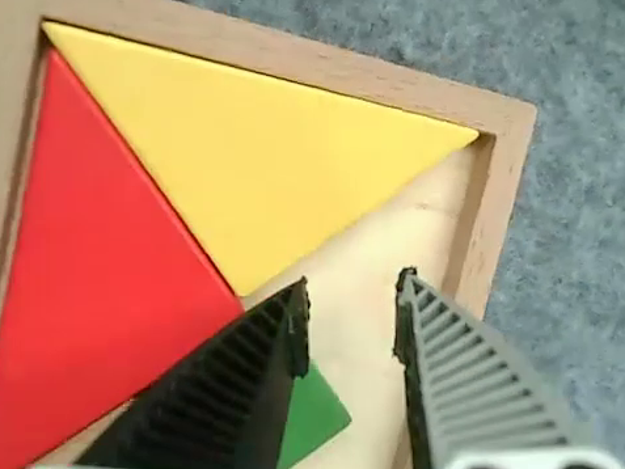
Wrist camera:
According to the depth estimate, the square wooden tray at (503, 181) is 14.6cm from the camera.
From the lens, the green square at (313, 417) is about 14.3cm away.
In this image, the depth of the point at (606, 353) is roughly 17.4cm.
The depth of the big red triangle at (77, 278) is 12.5cm.
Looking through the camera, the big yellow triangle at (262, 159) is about 13.0cm away.
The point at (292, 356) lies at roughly 12.0cm from the camera.
